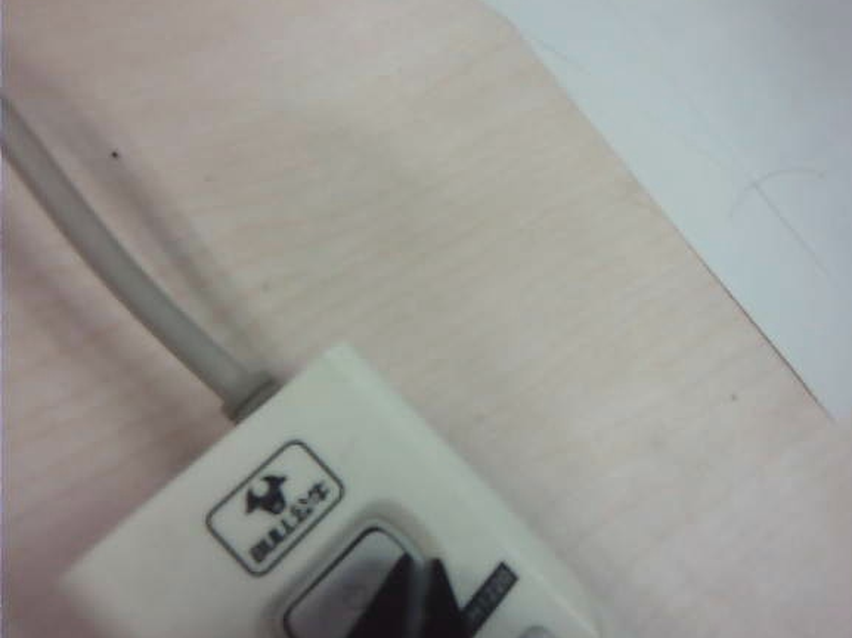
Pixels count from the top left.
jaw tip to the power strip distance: 2.4 cm.
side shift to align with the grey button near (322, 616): Left by 1.5 cm.
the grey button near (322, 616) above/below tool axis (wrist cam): Down by 0.9 cm.
